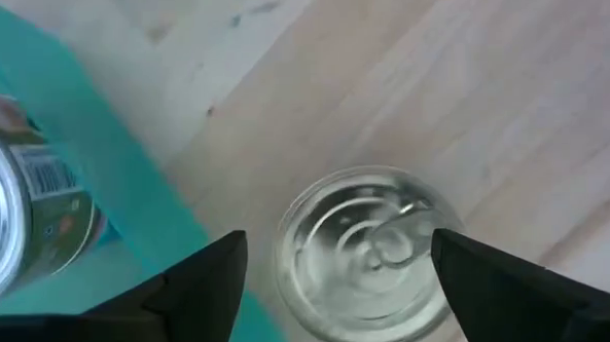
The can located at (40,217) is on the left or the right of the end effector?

left

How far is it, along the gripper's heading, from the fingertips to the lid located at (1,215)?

1.3 cm

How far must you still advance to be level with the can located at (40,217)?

1.7 cm

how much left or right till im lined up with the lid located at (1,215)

left: 12.3 cm

